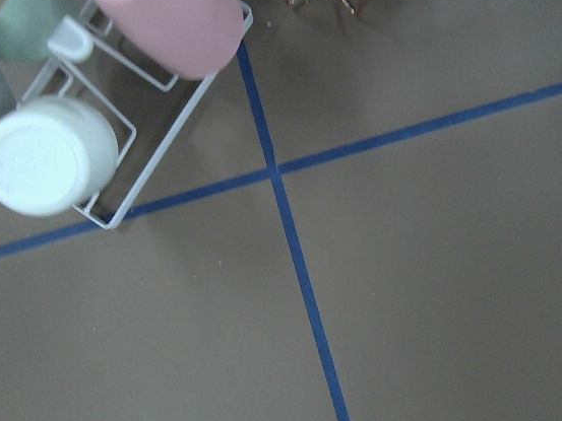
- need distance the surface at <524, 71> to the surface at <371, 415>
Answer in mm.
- 326 mm.
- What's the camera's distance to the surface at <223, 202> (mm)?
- 419 mm.
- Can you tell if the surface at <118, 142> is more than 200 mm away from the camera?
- Yes.
